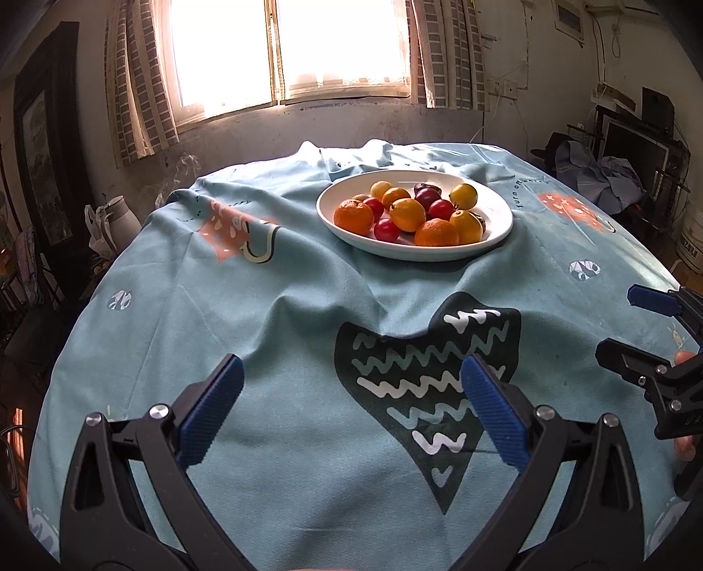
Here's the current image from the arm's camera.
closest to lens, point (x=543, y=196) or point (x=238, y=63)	point (x=543, y=196)
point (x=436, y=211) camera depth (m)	0.30
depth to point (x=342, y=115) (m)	0.97
